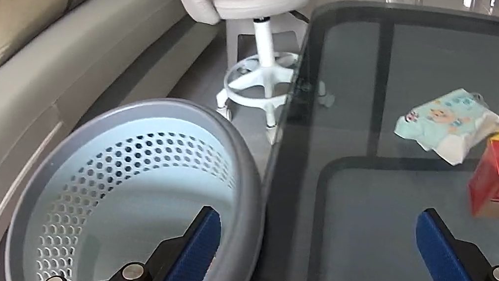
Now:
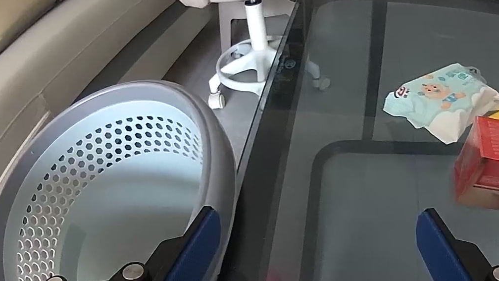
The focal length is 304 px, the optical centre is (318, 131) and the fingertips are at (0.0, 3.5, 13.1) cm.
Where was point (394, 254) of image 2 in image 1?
[400, 262]
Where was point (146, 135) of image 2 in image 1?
[167, 150]
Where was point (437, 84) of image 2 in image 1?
[444, 110]
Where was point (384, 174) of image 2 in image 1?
[391, 188]
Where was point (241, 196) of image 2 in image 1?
[267, 208]
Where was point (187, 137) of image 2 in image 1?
[209, 154]
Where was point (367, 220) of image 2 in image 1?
[375, 230]
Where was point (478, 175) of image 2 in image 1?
[495, 191]
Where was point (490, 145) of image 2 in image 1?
out of view
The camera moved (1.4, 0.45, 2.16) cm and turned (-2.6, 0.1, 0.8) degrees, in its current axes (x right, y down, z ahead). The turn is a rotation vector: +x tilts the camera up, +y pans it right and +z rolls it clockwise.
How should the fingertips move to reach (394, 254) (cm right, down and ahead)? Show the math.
Match in image 1: (400, 262)
Lens distortion: too large to triangulate
Depth by eye ≈ 17.3 cm
Right of the camera ≈ 4.7 cm
Down from the camera ≈ 7.6 cm
From the fingertips = (right, down, depth) - fingertips = (4.7, 7.6, 17.3) - (0.0, 3.5, 13.1) = (4.7, 4.1, 4.2) cm
Would the fingertips close on that exact spot? no
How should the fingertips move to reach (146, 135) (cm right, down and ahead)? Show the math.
Match in image 1: (167, 150)
Lens distortion: too large to triangulate
Depth by eye ≈ 28.8 cm
Right of the camera ≈ -18.4 cm
Down from the camera ≈ 0.3 cm
From the fingertips = (right, down, depth) - fingertips = (-18.4, 0.3, 28.8) - (0.0, 3.5, 13.1) = (-18.4, -3.2, 15.7) cm
Would the fingertips close on that exact spot? no
